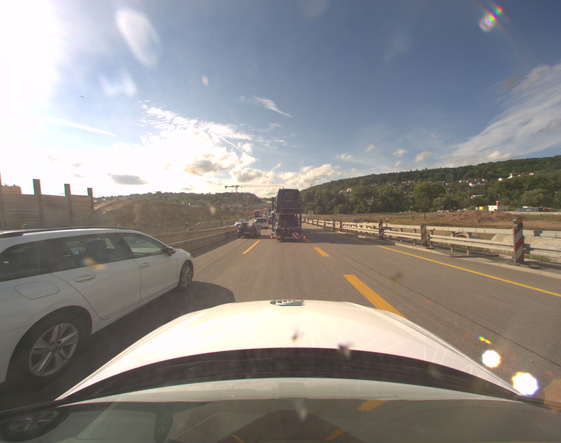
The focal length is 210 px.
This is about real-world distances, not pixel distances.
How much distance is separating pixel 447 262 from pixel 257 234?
13750 millimetres

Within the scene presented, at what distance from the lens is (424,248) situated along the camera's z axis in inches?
401

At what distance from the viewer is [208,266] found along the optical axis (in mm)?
7084

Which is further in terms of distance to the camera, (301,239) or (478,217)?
(478,217)

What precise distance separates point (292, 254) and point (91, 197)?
32607 mm

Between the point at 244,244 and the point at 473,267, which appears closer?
the point at 473,267

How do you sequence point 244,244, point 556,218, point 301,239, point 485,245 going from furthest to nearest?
1. point 556,218
2. point 301,239
3. point 244,244
4. point 485,245

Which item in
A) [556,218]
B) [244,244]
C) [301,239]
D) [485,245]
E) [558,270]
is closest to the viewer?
[558,270]

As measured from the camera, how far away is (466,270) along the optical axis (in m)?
6.23

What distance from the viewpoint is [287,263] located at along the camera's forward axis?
7479mm

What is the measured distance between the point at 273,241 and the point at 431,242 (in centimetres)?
1013

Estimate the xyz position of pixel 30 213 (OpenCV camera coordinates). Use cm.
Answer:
(-2557, -70, 2110)

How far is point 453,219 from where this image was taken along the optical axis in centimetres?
7429

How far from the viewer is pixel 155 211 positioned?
3572 cm

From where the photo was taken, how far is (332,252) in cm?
977

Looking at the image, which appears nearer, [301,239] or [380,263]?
[380,263]

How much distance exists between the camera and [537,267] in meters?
6.16

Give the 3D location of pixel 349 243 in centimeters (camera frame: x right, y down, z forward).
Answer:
(419, 146, 1349)

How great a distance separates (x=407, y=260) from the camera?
7.85 m

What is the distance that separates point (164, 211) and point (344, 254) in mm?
38370

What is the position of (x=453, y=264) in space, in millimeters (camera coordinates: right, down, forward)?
(5695, 1455, 7088)

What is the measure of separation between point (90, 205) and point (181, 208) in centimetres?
2119

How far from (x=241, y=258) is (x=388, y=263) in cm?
552
